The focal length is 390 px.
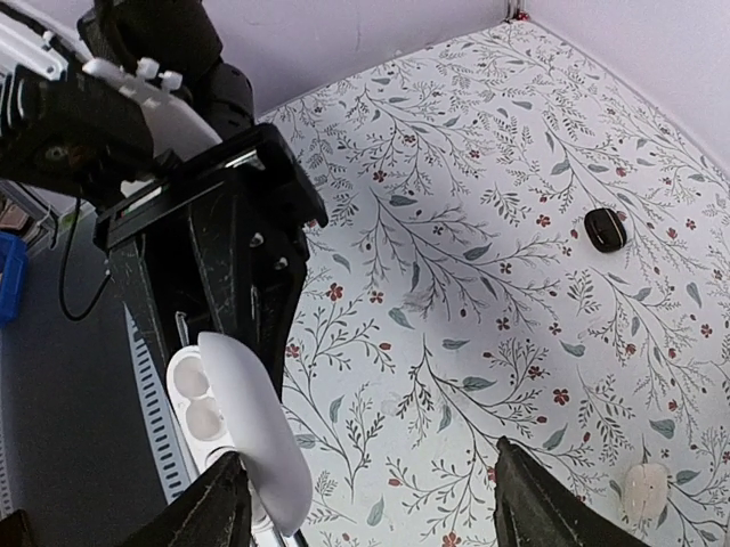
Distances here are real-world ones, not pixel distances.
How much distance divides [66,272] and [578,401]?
28.93 inches

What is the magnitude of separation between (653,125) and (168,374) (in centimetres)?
65.7

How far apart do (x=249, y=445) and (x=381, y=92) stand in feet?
1.873

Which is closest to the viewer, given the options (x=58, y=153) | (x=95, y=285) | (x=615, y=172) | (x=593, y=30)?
(x=58, y=153)

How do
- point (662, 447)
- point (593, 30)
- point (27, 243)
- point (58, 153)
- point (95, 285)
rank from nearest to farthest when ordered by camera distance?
1. point (58, 153)
2. point (662, 447)
3. point (95, 285)
4. point (593, 30)
5. point (27, 243)

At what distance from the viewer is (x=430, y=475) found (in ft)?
1.031

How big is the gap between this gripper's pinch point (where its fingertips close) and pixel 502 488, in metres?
0.035

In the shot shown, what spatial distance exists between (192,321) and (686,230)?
526 mm

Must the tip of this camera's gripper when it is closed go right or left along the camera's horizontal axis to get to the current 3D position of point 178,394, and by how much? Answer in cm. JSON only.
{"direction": "left", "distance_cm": 6.3}

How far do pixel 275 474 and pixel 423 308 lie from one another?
311 mm

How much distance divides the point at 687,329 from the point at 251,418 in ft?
1.450

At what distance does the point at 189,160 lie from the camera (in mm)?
147

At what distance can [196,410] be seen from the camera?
0.365 feet

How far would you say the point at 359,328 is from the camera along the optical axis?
39.2 cm

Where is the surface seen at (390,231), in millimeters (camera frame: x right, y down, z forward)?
(27, -44, 439)

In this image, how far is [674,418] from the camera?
11.20 inches

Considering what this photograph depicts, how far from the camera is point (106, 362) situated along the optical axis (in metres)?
0.422

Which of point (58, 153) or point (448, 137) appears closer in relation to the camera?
point (58, 153)

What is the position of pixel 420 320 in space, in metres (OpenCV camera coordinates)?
(0.054, 0.050, 0.385)

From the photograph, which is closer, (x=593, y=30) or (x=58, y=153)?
(x=58, y=153)

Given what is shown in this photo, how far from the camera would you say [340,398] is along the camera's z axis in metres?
0.362

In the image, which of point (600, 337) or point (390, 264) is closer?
point (600, 337)

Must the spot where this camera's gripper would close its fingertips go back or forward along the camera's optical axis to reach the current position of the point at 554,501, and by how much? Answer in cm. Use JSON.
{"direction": "back", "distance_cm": 3.1}

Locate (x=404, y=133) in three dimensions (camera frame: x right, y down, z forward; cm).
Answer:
(5.2, -18.8, 50.9)

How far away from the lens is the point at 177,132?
0.132 meters

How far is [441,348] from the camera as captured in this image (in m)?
0.369

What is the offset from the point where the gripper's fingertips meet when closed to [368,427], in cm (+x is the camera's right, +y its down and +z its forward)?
(0.1, 9.4, 25.1)
